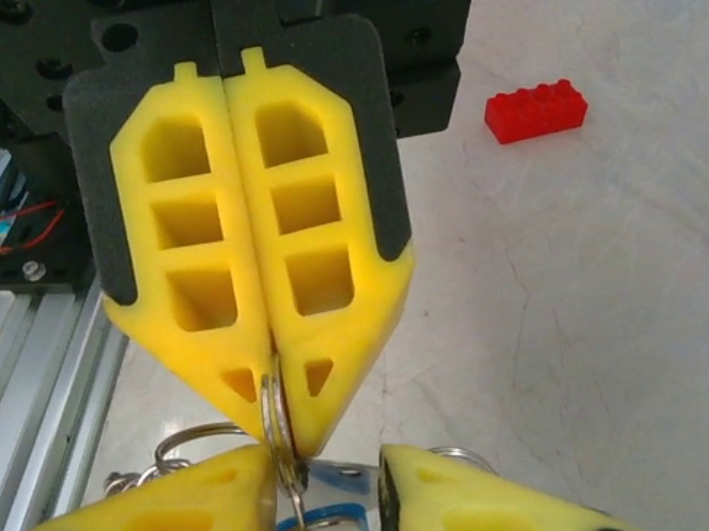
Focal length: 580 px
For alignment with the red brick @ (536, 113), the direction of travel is right.
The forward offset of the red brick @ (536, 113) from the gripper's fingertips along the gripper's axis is 34.0 centimeters.
